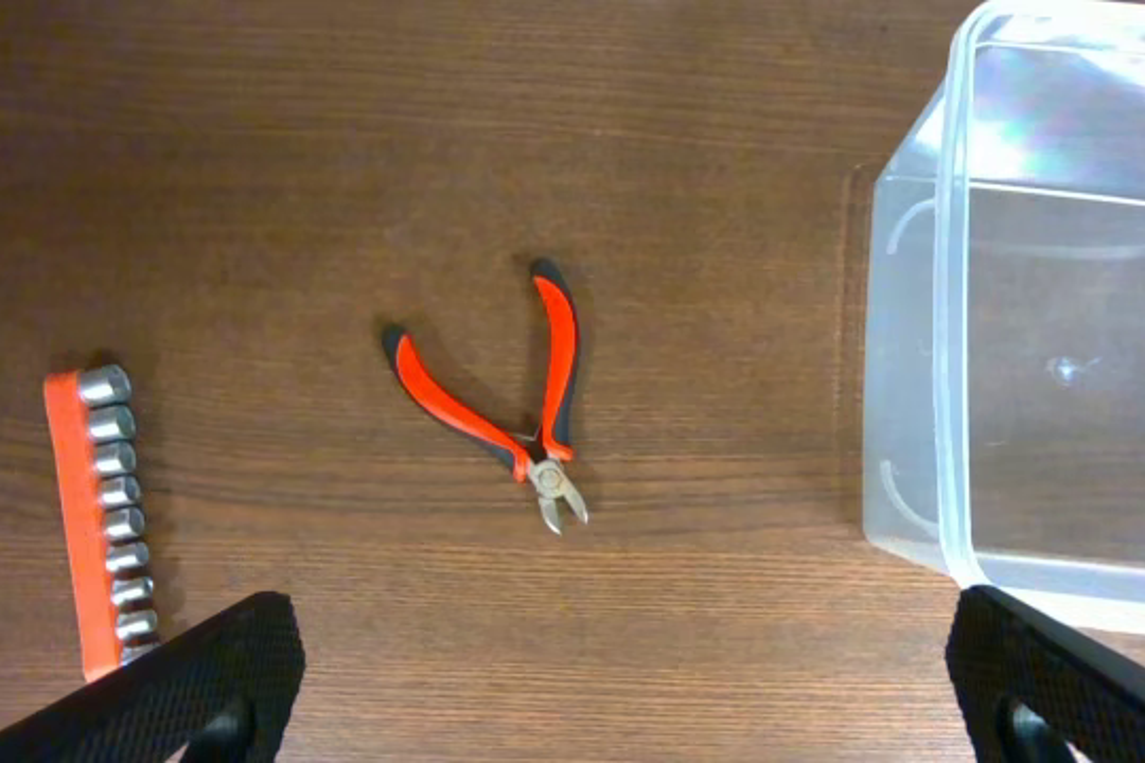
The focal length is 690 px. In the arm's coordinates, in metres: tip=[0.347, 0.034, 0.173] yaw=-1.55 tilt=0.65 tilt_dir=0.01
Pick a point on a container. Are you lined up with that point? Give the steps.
Container: at (1086, 371)
Where the gripper would land if it went straight down: (621, 556)
Gap right in the image: about 0.198 m
Gap up in the image: about 0.079 m
Image right, in the arm's axes = (cos(yaw), sin(yaw)) = (cos(-1.55), sin(-1.55)) = (0.021, -1.000)
Image up, in the arm's axes = (-sin(yaw), cos(yaw)) = (1.000, 0.021)
Move = gap right * image right + gap up * image up = 0.198 * (0.021, -1.000) + 0.079 * (1.000, 0.021) = (0.083, -0.196) m
Goal = tip + move = (0.347, 0.034) + (0.083, -0.196) = (0.430, -0.162) m
Distance to move = sqrt(0.083^2 + (-0.196)^2) = 0.213 m
Lined up (within 0.02 m)? 0.213 >= 0.02, so no
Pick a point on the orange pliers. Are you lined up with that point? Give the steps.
Orange pliers: at (535, 463)
Where the gripper would land if it went straight down: (621, 556)
Gap right in the image: about -0.035 m
Gap up in the image: about 0.036 m
Image right, in the arm's axes = (cos(yaw), sin(yaw)) = (cos(-1.55), sin(-1.55)) = (0.021, -1.000)
Image up, in the arm's axes = (-sin(yaw), cos(yaw)) = (1.000, 0.021)
Move = gap right * image right + gap up * image up = -0.035 * (0.021, -1.000) + 0.036 * (1.000, 0.021) = (0.035, 0.036) m
Goal = tip + move = (0.347, 0.034) + (0.035, 0.036) = (0.382, 0.070) m
Distance to move = sqrt(0.035^2 + 0.036^2) = 0.050 m
Lined up (within 0.02 m)? 0.050 >= 0.02, so no
